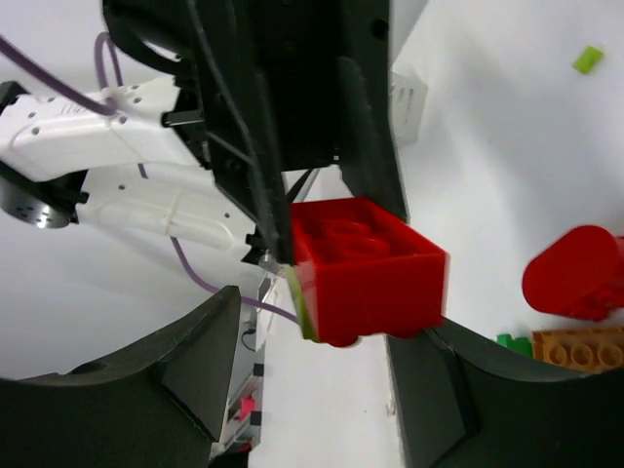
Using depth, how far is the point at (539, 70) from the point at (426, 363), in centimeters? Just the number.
31.9
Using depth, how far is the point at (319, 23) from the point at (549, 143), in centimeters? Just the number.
21.9
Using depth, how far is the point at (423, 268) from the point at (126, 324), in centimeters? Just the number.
140.8
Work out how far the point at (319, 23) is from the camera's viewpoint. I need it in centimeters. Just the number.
16.0
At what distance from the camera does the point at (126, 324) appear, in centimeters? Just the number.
129.0
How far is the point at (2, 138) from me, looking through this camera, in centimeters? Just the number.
32.2
